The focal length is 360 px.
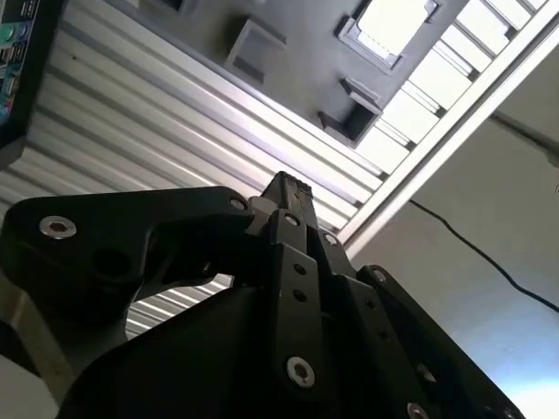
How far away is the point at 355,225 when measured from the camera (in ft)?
1.318

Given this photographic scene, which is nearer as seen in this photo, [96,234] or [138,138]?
[96,234]

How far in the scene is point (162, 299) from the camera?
1.492 ft

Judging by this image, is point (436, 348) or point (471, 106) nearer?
point (436, 348)

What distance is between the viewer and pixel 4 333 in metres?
0.075

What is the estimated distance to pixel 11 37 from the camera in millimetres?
256

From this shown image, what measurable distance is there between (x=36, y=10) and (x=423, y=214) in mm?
1369

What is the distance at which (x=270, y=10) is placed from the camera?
0.929 feet

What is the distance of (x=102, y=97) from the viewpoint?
0.321 m

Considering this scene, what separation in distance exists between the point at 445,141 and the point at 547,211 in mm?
1368

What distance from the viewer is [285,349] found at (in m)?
0.066

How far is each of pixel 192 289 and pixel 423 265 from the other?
1318 mm

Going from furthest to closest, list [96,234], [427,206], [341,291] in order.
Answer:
1. [427,206]
2. [341,291]
3. [96,234]

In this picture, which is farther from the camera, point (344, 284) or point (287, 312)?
point (344, 284)

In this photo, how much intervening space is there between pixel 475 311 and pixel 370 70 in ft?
5.707

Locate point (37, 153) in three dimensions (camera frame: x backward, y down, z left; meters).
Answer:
(-0.347, -0.054, 0.236)

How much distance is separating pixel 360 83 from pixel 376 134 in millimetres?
55

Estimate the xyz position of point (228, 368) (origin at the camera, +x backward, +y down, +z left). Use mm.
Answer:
(-66, 29, 9)

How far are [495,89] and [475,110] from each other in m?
0.023

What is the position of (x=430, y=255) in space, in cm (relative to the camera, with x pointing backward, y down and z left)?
(-151.8, 19.3, -62.9)

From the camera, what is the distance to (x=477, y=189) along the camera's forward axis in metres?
1.343

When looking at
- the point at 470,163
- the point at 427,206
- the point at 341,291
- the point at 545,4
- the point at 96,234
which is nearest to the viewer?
the point at 96,234

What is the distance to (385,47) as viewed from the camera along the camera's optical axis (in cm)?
28.5
